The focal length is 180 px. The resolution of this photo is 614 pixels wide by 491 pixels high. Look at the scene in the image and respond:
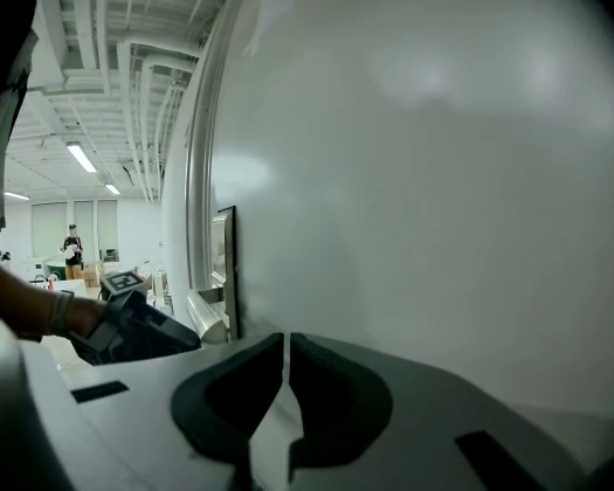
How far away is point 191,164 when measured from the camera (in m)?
0.339

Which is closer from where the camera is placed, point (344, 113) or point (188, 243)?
point (344, 113)

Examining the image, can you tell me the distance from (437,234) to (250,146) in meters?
0.207

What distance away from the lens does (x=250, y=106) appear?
191 millimetres

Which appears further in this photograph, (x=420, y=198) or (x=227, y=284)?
(x=227, y=284)

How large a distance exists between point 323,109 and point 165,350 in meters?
0.328

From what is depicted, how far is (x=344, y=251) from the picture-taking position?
0.362 feet

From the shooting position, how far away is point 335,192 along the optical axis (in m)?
0.113

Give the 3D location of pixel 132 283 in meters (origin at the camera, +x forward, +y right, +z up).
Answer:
(0.199, -0.270, -0.059)

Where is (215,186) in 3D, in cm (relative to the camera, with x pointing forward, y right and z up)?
(28.4, -16.1, 10.7)

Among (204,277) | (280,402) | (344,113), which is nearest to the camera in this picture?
(344,113)

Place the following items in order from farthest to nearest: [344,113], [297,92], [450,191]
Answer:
1. [297,92]
2. [344,113]
3. [450,191]

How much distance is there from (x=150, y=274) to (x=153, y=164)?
1894mm

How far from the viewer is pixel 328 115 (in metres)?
0.110

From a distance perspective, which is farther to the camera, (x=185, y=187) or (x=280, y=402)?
(x=185, y=187)

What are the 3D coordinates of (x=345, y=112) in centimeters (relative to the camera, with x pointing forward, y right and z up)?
(10.0, 2.7, 8.6)

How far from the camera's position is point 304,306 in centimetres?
13.9

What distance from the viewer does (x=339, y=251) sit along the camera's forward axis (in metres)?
0.113

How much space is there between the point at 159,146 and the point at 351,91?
270.1 centimetres

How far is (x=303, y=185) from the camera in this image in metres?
0.133

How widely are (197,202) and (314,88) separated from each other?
1.074 feet

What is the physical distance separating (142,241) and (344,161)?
17.865ft

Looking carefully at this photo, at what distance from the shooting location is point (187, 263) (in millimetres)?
369
